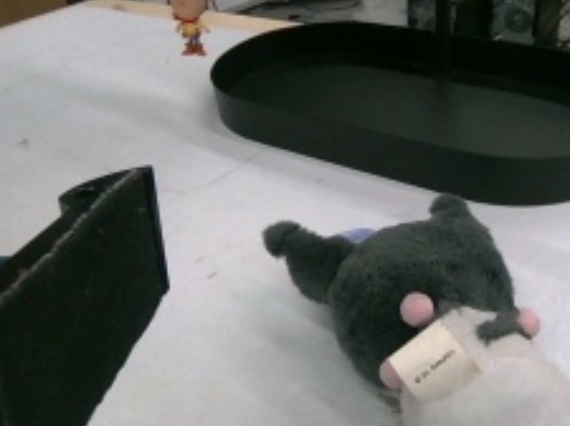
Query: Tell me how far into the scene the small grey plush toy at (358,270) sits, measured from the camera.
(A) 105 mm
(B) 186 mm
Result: B
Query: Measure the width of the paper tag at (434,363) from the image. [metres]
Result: 0.017 m
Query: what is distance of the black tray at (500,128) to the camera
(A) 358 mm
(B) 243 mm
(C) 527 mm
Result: A
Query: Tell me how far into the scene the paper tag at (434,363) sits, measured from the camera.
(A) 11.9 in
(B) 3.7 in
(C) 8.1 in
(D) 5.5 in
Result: D
